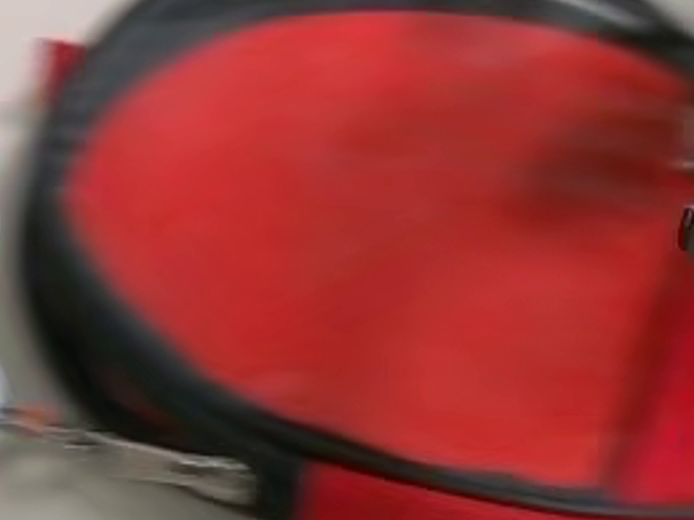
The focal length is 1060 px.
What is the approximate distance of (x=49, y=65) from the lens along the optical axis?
0.256m

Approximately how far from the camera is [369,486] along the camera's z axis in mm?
184

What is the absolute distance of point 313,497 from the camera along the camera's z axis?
0.187m

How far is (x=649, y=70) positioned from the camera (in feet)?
0.878

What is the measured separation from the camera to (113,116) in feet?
0.807
